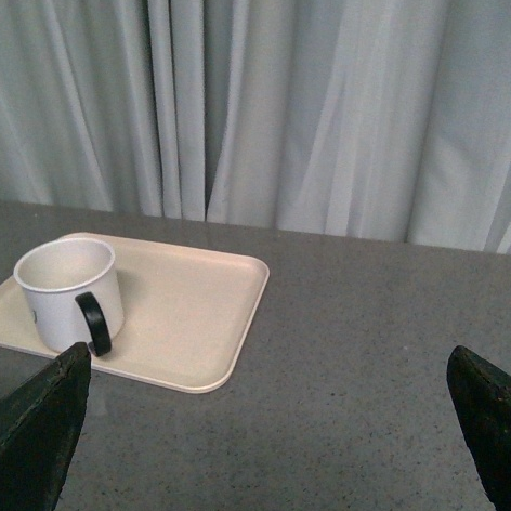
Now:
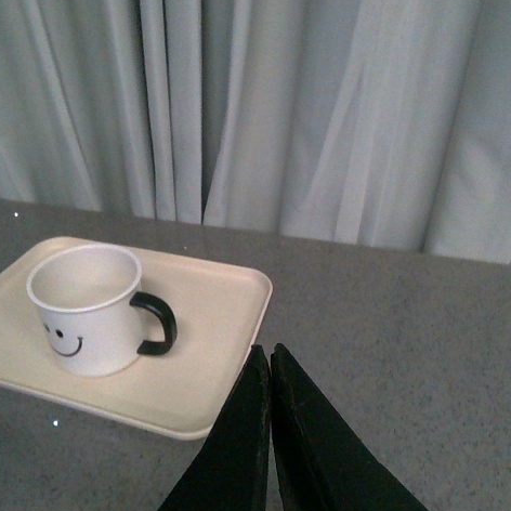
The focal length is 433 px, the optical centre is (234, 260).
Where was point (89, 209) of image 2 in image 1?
[102, 209]
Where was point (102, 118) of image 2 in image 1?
[115, 126]
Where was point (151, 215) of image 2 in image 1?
[159, 214]
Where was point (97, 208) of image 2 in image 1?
[110, 208]
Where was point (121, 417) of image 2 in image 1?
[140, 376]
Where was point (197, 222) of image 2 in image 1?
[201, 219]
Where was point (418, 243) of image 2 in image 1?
[401, 234]
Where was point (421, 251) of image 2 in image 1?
[404, 241]
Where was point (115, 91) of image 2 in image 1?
[127, 101]
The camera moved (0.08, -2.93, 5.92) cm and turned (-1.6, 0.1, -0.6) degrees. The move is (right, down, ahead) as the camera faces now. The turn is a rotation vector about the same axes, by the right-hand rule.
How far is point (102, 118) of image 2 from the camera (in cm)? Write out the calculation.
Match in image 1: (115, 126)
Lens distortion: small
Corrected for the turn = (115, 126) rotated by (1.6, -0.1, 0.6) degrees = (115, 111)
Disparity in x = 115 - 102 = 13 px
Pixels from centre = 115 - 234 = -119 px
Depth = (focal length * move right - pixels from centre * move ahead) / disparity = (433 * 0.08 - (-119) * 5.92) / 13 = (34.64 - (-704.48)) / 13 = 739.12 / 13 = 56.9 cm
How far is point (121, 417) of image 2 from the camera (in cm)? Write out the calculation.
Match in image 1: (140, 376)
Lens distortion: small
Corrected for the turn = (140, 376) rotated by (1.6, -0.1, 0.6) degrees = (139, 362)
Disparity in y = 362 - 417 = -55 px
Pixels from centre = 362 - 260 = 102 px
Depth = (focal length * move down - pixels from centre * move ahead) / disparity = (433 * (-2.93) - 102 * 5.92) / (-55) = (-1268.69 - 603.84) / (-55) = -1872.53 / (-55) = 34.0 cm
